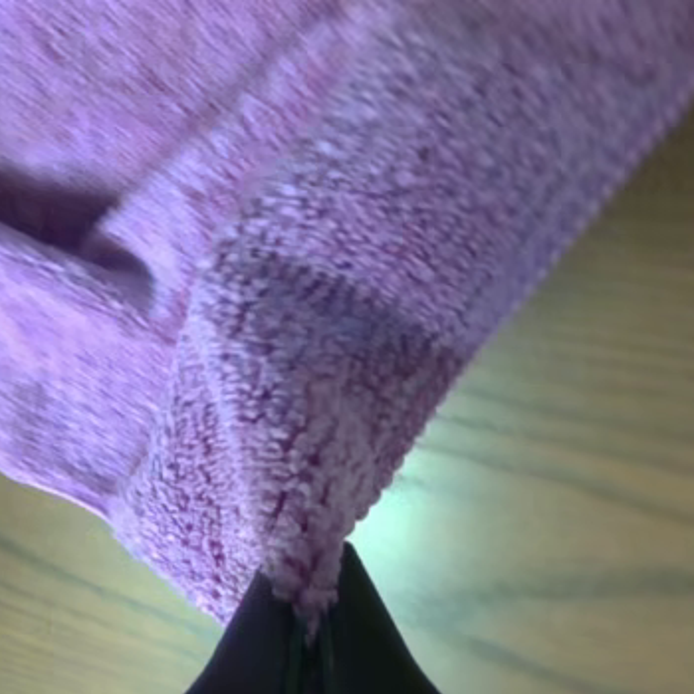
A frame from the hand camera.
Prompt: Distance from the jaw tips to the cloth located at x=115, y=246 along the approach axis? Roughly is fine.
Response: 9 centimetres

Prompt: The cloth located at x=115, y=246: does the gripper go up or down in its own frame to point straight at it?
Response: up

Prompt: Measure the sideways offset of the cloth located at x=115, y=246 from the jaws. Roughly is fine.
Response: 5 centimetres to the left

